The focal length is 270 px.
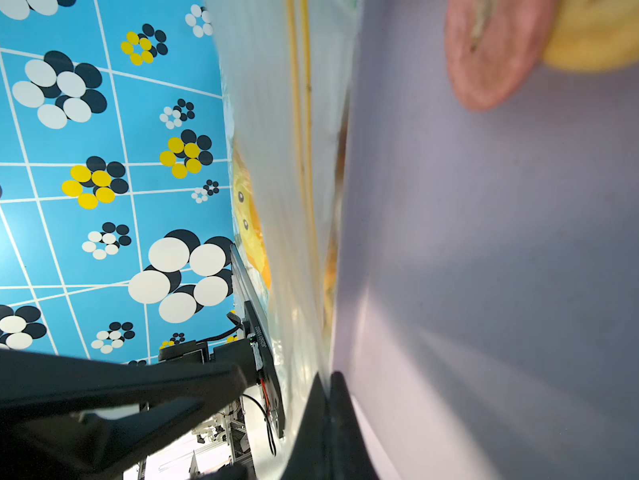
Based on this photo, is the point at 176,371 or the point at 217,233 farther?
the point at 217,233

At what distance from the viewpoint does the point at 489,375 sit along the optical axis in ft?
0.246

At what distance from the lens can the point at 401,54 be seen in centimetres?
7.3

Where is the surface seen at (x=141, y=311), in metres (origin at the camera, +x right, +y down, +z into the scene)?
(-0.397, 0.148, 0.598)

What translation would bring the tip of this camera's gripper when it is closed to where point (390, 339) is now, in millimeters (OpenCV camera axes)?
(29, -11, 15)

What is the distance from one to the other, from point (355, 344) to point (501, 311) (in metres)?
0.079

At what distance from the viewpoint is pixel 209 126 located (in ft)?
1.746

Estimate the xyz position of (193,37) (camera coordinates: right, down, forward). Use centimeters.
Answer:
(-22.7, -33.9, 47.4)

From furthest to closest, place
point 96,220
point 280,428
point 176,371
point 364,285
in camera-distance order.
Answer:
point 96,220 → point 364,285 → point 176,371 → point 280,428

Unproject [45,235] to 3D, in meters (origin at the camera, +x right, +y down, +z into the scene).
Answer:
(-0.492, -0.007, 0.479)

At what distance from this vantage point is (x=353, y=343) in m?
0.135

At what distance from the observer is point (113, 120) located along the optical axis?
1.524ft

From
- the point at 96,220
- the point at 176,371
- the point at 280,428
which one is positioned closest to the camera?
the point at 280,428

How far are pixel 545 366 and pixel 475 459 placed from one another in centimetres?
4.3

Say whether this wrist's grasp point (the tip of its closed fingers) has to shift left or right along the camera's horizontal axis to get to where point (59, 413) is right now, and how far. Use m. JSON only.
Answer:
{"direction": "left", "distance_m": 0.079}

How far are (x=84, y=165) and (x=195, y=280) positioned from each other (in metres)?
0.292

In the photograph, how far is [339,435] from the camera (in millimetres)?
66

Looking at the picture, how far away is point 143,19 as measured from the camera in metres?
0.438

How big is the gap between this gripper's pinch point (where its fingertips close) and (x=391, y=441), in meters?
0.052

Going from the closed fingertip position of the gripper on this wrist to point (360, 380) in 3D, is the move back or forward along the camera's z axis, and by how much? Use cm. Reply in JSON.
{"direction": "forward", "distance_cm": 4.0}

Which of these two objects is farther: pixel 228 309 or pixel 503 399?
pixel 228 309

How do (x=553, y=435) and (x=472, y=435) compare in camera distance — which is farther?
(x=472, y=435)

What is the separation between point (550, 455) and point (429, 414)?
39mm

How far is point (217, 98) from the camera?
522 mm

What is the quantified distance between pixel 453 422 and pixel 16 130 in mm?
655

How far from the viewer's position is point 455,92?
0.207 feet

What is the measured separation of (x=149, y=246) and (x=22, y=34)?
0.348 m
